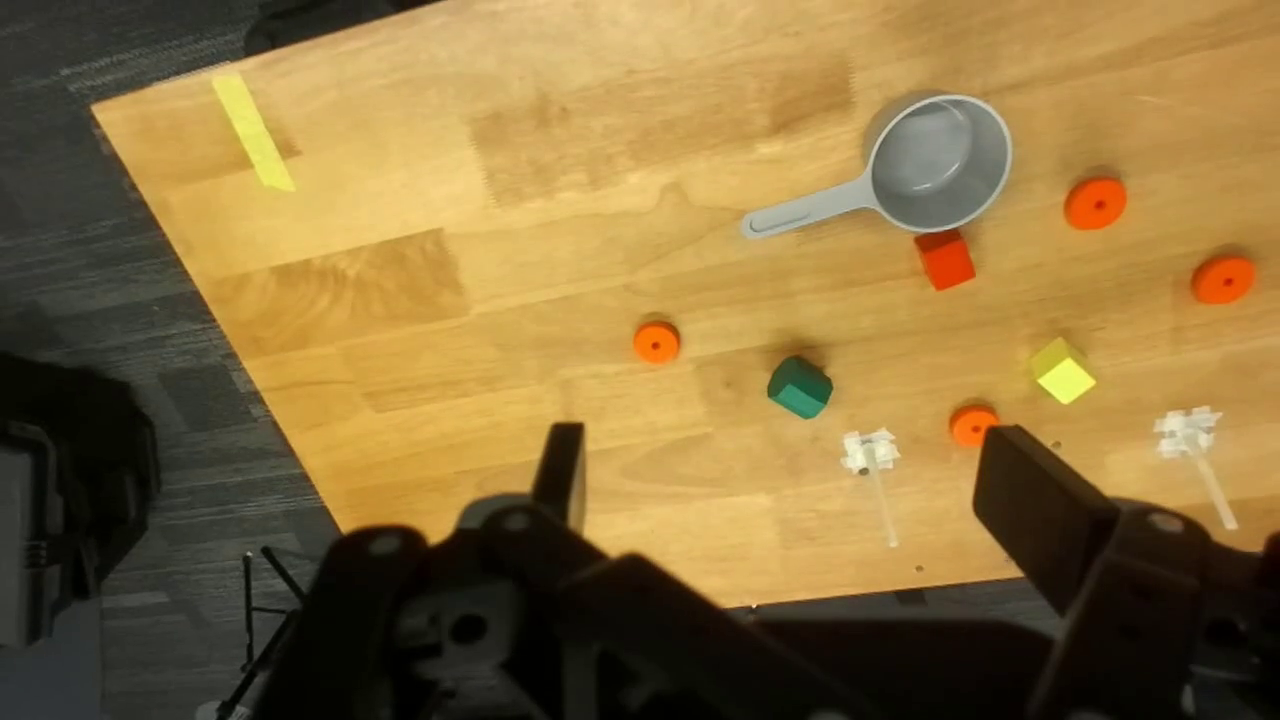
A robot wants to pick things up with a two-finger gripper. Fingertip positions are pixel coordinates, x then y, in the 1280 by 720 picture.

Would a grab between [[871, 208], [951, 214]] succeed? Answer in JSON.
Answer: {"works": false, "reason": "too_narrow"}

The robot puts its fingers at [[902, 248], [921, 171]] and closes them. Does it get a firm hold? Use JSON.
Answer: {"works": true}

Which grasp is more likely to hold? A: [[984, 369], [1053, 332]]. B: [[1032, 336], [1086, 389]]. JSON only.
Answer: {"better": "B", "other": "slips"}

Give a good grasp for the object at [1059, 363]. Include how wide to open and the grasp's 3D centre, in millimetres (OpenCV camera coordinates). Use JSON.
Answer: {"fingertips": [[1020, 379], [1093, 348]], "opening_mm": 56, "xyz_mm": [324, 0, 576]}

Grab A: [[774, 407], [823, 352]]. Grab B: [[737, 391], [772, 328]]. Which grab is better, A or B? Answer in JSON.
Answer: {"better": "A", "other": "misses"}

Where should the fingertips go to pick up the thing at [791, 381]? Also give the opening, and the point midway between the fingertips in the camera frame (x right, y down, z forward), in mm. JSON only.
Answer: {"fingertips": [[777, 408], [816, 348]], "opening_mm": 64, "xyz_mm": [125, 12, 599]}

